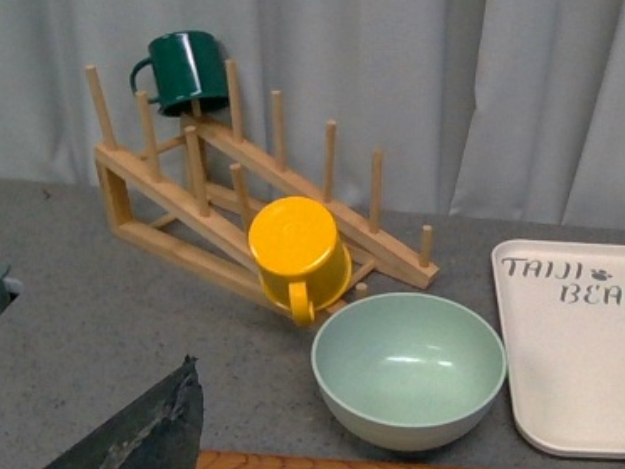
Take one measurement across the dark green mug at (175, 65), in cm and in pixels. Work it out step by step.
Real span ~ 7.5 cm
Edges: (171, 34), (183, 112)
Apparent span = sqrt((183 - 171)**2 + (112 - 34)**2) = 79 px
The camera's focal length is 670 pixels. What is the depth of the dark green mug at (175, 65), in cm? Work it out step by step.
Distance from the camera = focal length * real span / apparent span = 670 * 7.5 / 79 = 63.6 cm
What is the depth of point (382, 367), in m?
0.515
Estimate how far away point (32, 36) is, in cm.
67.9
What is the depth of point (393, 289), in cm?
62.1
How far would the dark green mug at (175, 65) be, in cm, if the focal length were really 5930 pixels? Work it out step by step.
Distance from the camera = focal length * real span / apparent span = 5930 * 7.5 / 79 = 563.0 cm
